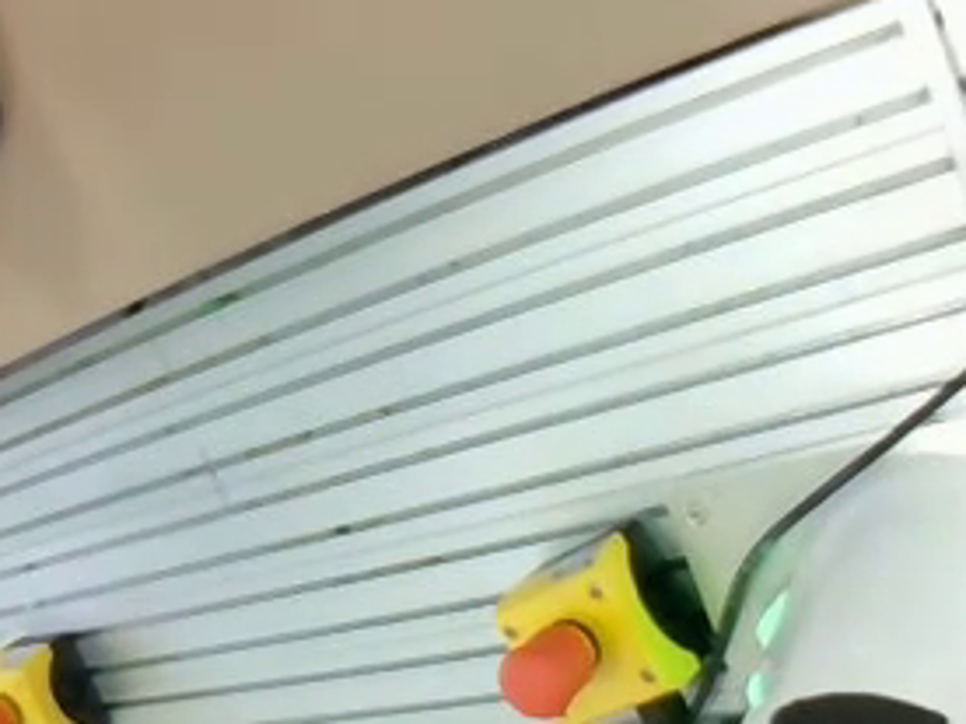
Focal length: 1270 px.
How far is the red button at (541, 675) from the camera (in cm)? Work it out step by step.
Actual span ≈ 4.8 cm
Edges: (516, 709), (577, 628)
Span in pixels = sqrt((577 - 516)^2 + (709 - 628)^2) = 101 px
Distance = focal length * actual span / span in pixels = 1270 * 4.8 / 101 = 60.4 cm
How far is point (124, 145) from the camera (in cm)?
53.3
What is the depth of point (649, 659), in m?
0.60
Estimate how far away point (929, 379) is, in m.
0.53
